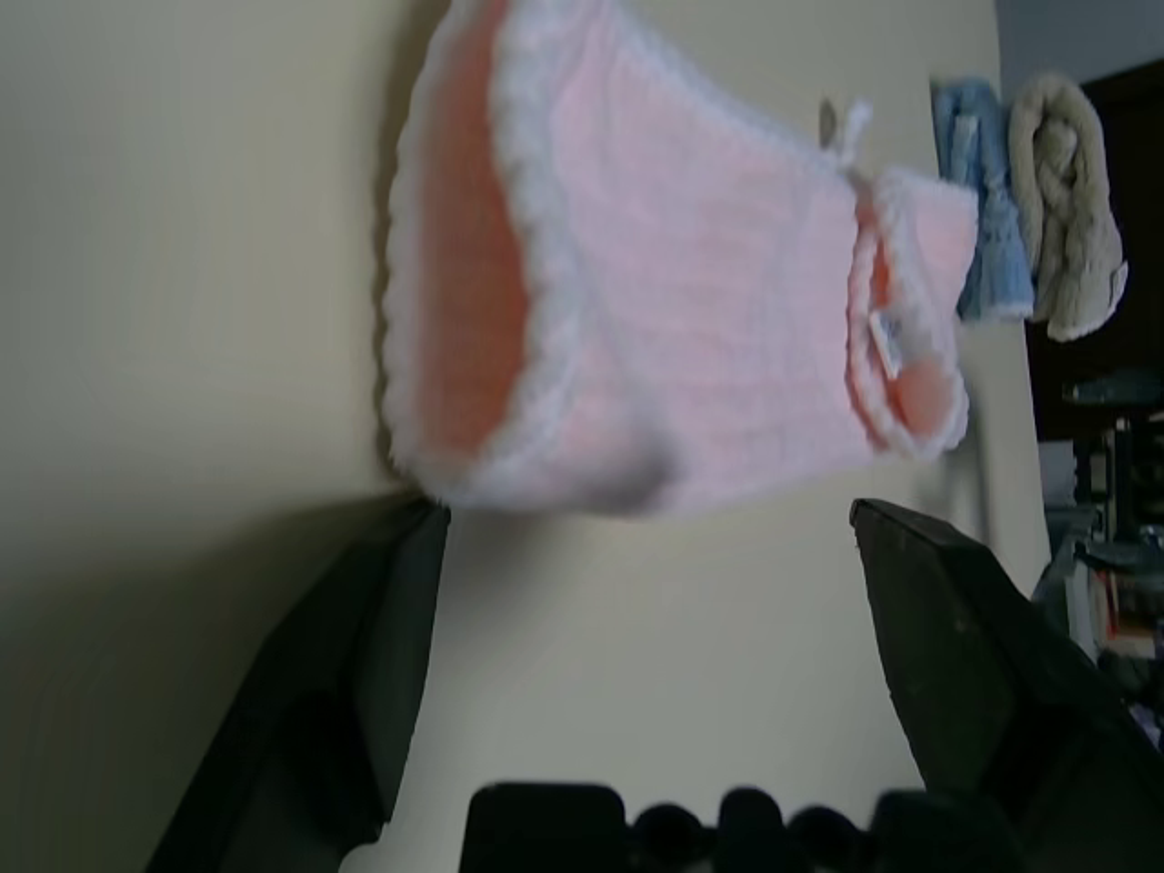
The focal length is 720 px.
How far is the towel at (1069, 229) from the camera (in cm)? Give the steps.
Real size: about 17.2 cm
Opposite edges: (1044, 75), (1087, 331)
Size in the image = sqrt((1087 - 1044)^2 + (331 - 75)^2) = 260 px
Depth = focal length * real size / size in the image = 720 * 17.2 / 260 = 47.6 cm
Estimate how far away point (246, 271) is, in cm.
11.3
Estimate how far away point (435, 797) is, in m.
0.137
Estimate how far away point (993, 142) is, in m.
0.475
